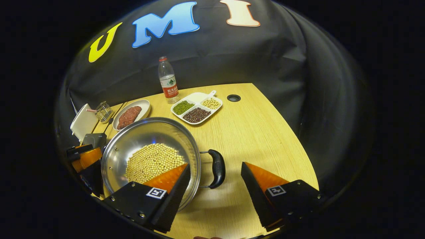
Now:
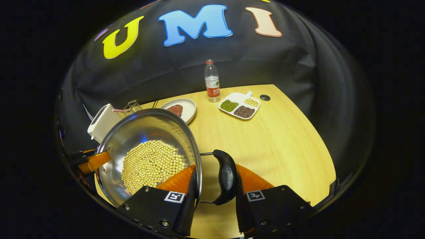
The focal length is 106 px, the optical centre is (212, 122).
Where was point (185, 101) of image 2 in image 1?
[145, 102]
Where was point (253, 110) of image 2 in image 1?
[208, 113]
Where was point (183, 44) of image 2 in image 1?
[149, 45]
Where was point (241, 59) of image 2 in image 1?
[208, 54]
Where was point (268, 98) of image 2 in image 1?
[238, 99]
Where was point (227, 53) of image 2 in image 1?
[192, 48]
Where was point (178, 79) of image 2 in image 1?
[144, 80]
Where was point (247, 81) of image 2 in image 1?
[217, 80]
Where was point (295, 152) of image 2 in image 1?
hidden
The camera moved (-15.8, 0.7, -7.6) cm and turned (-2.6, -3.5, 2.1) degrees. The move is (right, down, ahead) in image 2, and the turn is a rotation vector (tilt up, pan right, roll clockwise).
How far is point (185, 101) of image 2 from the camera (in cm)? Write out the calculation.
Same point in image 1: (145, 102)
Lens distortion: too large to triangulate
Estimated depth: about 51.1 cm
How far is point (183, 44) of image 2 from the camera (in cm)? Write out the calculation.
Same point in image 1: (149, 45)
Lens distortion: too large to triangulate
Estimated depth: about 37.0 cm
